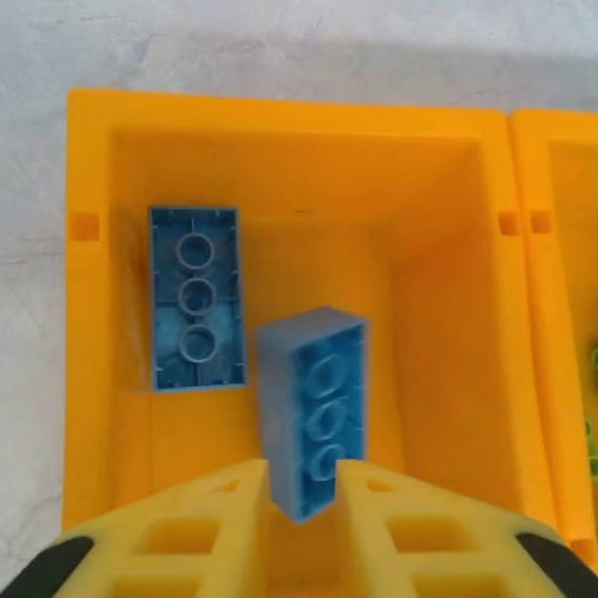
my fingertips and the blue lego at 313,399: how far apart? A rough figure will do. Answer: about 0.06 meters
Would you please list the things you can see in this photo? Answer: Two orange-yellow bins, two blue toy bricks, some green pieces, yellow gripper fingers
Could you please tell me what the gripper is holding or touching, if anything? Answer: The gripper appears to be holding a blue toy brick between the tips of its fingers.
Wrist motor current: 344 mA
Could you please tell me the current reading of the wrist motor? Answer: 344 mA
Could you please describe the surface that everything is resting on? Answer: The bins are resting on a pale grey, marble-like surface.
